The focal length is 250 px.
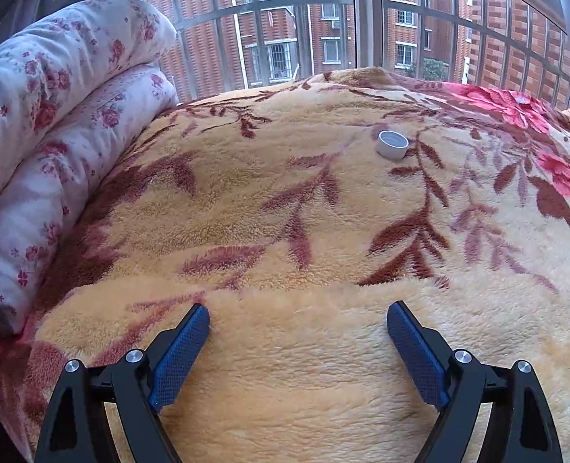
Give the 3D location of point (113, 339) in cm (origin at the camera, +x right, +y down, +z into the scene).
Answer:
(-9.9, 5.9, 10.6)

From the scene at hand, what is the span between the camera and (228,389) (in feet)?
0.29

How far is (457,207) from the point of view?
181 millimetres

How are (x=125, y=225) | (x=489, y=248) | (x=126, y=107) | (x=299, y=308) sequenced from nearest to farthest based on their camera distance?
(x=299, y=308) < (x=489, y=248) < (x=125, y=225) < (x=126, y=107)

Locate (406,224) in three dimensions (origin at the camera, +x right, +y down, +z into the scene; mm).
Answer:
(91, -6, 172)

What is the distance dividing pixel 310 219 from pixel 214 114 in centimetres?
28.9

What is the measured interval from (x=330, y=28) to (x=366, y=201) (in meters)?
0.58

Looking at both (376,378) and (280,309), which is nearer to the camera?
(376,378)

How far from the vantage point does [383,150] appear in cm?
22.5

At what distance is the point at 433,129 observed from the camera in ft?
0.91

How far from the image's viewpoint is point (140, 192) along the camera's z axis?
23.7 cm

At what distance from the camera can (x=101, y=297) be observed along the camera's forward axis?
0.13 meters

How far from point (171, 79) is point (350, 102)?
56.3 centimetres

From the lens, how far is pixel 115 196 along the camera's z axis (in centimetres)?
24.4

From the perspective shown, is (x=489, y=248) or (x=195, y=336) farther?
(x=489, y=248)

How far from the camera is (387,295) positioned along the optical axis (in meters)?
0.12

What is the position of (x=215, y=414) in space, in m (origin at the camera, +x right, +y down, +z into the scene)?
(-0.030, 0.076, 0.080)

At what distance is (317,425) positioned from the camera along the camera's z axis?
0.08 meters

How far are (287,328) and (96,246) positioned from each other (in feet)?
0.69

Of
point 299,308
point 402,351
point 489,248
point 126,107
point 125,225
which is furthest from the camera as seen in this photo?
point 126,107

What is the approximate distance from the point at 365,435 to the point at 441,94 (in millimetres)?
600

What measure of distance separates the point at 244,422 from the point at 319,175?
0.19 m

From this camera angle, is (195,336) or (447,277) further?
(447,277)
